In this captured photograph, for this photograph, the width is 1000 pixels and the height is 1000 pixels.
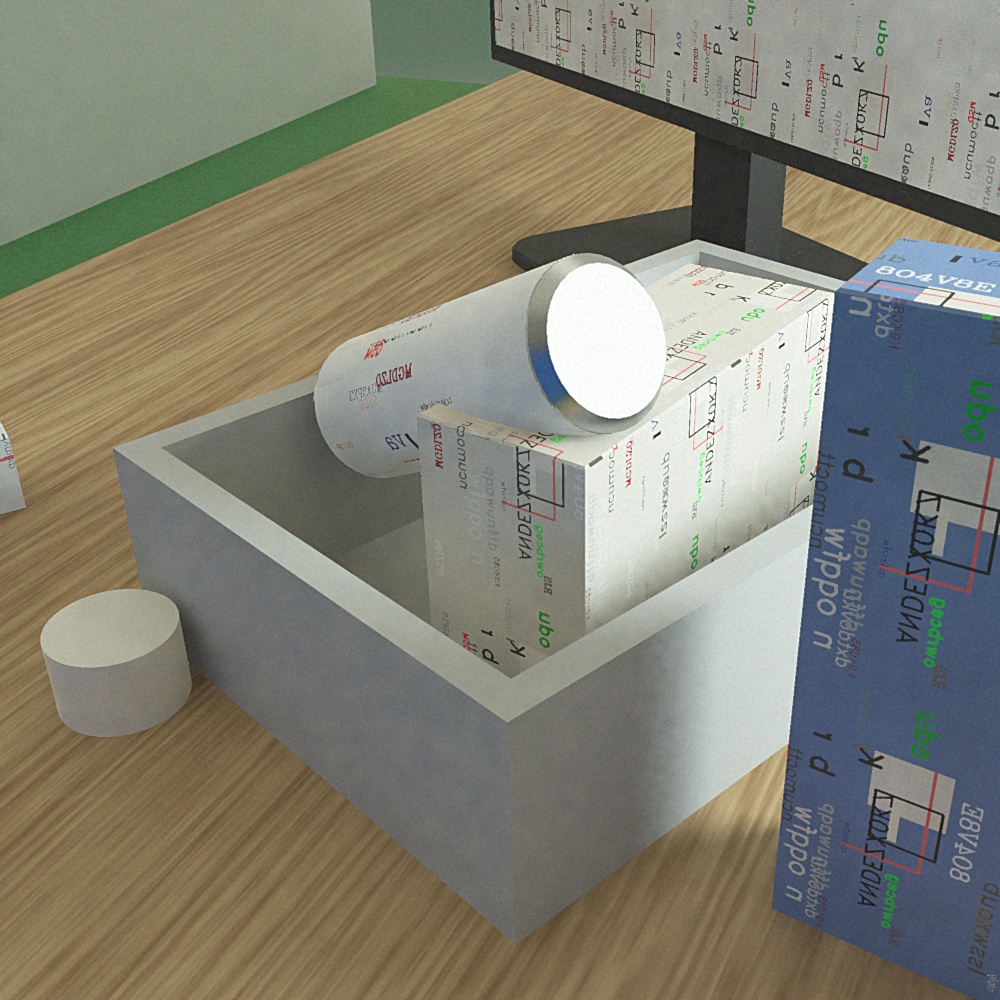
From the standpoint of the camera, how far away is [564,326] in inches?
14.18

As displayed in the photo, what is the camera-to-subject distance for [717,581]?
0.35 metres

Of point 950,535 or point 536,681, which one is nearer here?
point 950,535

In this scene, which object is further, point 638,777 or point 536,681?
point 638,777

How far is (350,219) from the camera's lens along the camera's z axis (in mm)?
898

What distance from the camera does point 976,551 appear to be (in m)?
0.27

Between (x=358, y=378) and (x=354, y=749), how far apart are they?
129 millimetres

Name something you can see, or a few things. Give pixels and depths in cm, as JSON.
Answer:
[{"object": "monitor", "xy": [782, 101], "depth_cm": 65.6}, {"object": "box", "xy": [636, 491], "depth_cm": 38.6}]

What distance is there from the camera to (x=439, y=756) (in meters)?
0.33

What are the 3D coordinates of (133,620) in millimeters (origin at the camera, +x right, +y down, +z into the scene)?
(-122, 40, 427)

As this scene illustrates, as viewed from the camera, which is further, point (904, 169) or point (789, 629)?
point (904, 169)

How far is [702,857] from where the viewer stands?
0.36 m

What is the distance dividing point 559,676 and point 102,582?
0.819 ft

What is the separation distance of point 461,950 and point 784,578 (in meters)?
0.14

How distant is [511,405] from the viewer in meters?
0.37

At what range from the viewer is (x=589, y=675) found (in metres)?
0.32

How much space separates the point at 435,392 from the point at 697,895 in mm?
166

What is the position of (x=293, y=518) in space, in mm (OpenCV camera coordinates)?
(-78, 7, 483)
